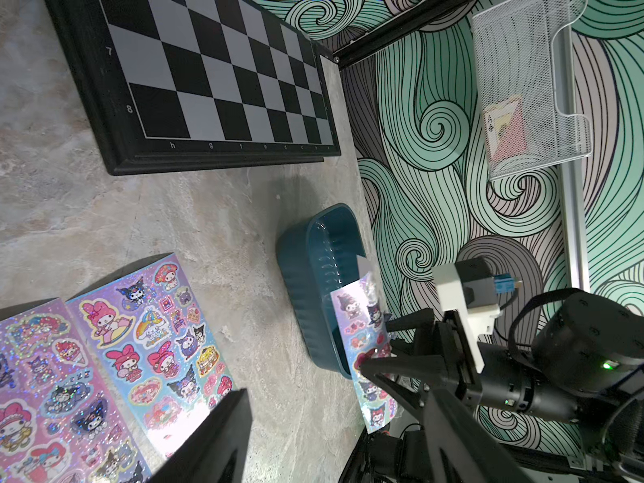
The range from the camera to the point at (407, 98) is 0.635 m.
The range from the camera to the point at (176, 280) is 0.278 m.
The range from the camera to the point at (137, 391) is 0.241 m.
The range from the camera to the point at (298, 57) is 0.431 m.
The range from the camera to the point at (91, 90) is 0.233 m.
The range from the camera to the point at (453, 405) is 0.077 m.
